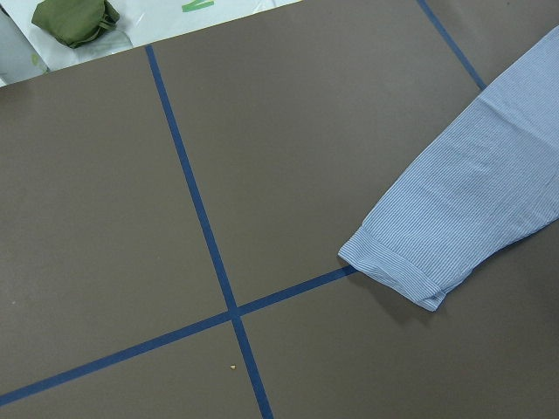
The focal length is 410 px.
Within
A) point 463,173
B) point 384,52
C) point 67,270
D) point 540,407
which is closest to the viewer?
point 540,407

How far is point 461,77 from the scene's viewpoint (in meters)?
0.545

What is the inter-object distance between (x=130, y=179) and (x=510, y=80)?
1.665 feet

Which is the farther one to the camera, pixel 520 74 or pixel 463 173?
pixel 520 74

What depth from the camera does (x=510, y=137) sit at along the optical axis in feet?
1.658

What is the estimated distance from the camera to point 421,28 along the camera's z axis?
1.901 feet

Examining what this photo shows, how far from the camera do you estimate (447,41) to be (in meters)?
0.570

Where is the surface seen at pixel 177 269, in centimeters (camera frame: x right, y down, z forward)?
(-11.3, 6.3, 44.9)

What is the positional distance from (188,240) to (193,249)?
0.012 m

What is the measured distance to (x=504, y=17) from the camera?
0.586m

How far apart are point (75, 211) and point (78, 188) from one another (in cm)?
3.0

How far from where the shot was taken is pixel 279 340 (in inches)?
16.51

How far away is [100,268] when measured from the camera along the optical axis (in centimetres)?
45.0

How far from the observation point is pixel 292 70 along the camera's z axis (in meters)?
0.553

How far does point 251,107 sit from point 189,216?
0.167 meters

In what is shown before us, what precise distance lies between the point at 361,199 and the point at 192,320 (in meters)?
0.234

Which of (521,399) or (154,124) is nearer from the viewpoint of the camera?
(521,399)

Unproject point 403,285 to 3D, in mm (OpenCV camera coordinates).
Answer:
(127, 75, 418)

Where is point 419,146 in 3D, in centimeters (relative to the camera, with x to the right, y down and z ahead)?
(17.4, -8.2, 50.6)

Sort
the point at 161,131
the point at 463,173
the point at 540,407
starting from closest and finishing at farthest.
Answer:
the point at 540,407 → the point at 463,173 → the point at 161,131

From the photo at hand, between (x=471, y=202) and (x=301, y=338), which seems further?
(x=471, y=202)

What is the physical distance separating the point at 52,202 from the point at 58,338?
0.159 metres

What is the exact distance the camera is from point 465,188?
478mm
